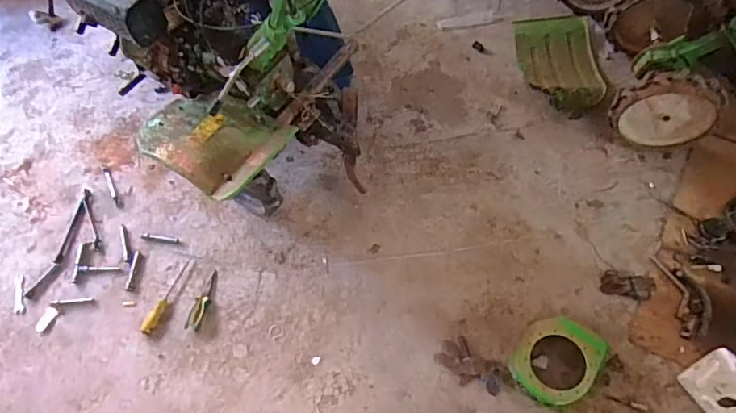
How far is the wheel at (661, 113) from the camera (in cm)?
160.0
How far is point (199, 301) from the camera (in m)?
1.419
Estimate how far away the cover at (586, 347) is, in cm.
135.5
